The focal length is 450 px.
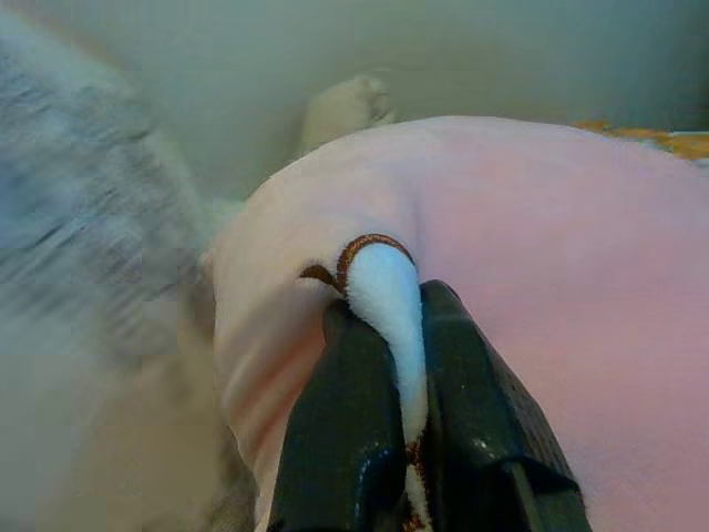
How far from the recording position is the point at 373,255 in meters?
0.076

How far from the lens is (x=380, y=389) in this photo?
0.203ft

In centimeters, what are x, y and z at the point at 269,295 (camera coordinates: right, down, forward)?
(-1.9, 0.7, 10.1)

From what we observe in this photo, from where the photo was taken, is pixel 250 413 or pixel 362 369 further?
pixel 250 413

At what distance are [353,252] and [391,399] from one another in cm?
2.7

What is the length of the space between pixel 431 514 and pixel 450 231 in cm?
8.6

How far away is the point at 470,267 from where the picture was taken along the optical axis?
126 millimetres

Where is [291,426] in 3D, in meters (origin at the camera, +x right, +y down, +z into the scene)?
(-0.009, 0.022, 0.060)

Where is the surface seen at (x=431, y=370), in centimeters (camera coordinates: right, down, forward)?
(1.1, 1.6, 6.6)

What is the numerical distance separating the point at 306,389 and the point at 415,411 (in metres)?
0.016

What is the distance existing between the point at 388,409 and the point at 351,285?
0.071 feet

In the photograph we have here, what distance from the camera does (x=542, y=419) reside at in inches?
2.49

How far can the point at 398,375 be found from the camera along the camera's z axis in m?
0.067

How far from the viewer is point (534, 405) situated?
0.213ft

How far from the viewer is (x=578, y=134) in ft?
0.693

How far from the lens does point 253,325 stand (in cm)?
11.1

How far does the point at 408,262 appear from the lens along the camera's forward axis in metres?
0.081

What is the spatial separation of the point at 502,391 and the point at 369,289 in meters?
0.025

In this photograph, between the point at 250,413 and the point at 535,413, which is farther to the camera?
the point at 250,413

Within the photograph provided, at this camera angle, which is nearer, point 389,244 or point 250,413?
point 389,244

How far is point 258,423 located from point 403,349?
0.063 m
